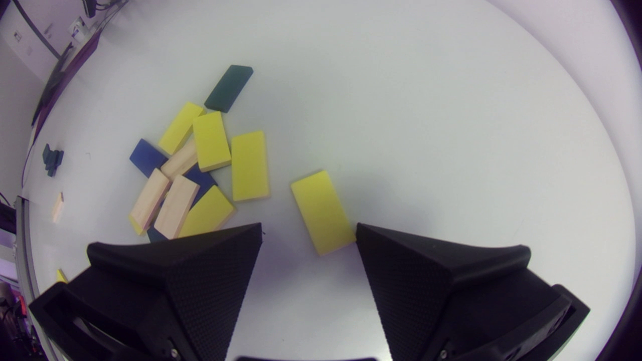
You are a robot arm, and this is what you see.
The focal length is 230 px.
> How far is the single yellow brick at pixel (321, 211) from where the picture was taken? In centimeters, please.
about 11.8 centimeters
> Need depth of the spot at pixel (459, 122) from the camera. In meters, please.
about 0.132 meters
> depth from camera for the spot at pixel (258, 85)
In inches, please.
about 6.2 inches
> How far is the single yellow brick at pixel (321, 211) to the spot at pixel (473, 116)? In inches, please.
about 5.0 inches
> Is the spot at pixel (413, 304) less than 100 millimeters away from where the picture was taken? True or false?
true
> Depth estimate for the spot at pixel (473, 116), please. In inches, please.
about 5.2 inches
